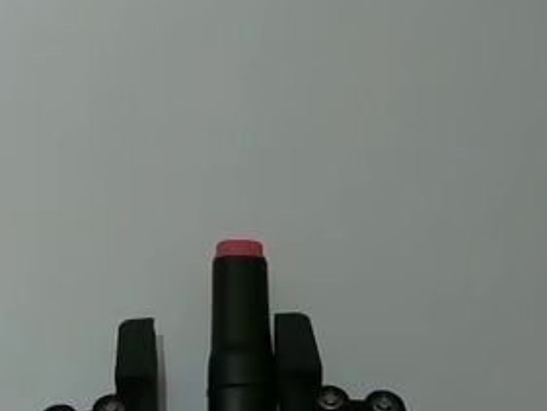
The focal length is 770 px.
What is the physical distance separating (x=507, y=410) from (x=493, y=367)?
13 millimetres

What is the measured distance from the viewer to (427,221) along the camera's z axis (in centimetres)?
27.0

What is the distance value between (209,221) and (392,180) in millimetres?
67

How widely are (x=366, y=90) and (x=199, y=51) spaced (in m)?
0.065

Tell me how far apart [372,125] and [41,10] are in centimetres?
13.4

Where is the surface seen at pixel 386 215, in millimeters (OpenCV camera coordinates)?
(38, 3, 269)

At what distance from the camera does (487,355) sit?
0.805ft

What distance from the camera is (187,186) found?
262mm

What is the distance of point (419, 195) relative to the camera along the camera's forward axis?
0.902 feet

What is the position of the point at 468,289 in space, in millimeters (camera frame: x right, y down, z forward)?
(62, 26, 258)

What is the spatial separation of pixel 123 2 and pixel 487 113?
0.482 ft

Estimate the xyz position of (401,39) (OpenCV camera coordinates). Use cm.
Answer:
(5.1, -6.6, 30.3)

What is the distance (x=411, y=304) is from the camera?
9.95 inches

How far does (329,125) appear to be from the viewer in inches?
11.11

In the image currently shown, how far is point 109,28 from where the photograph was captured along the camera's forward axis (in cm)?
28.7

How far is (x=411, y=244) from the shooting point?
26.4 centimetres

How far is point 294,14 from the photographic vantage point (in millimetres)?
301

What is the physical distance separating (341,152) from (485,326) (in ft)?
0.246
